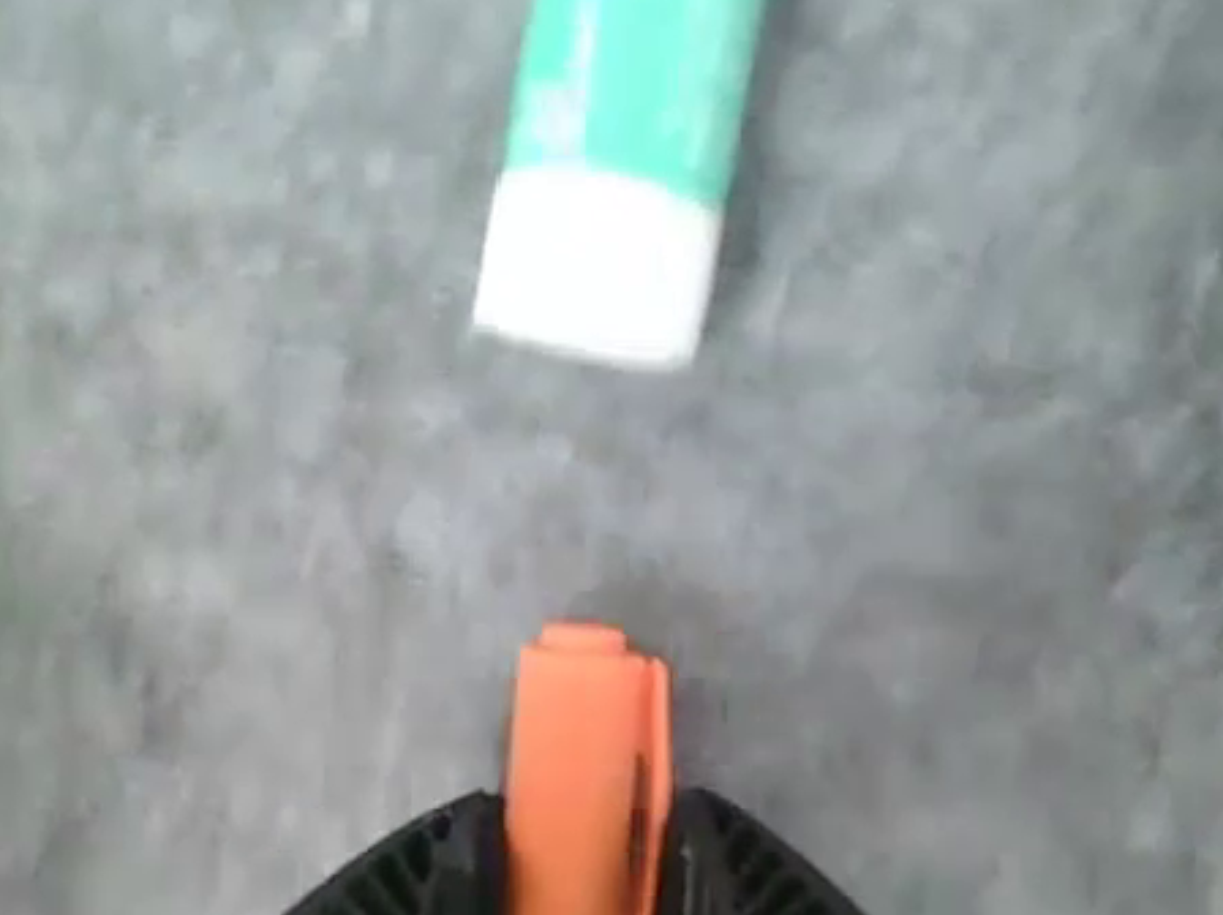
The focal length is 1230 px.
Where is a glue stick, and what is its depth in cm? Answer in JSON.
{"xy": [603, 241], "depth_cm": 10.7}
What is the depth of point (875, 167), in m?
0.12
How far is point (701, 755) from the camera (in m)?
0.13
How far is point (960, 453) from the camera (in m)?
0.13
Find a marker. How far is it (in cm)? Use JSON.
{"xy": [589, 736], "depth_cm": 11.3}
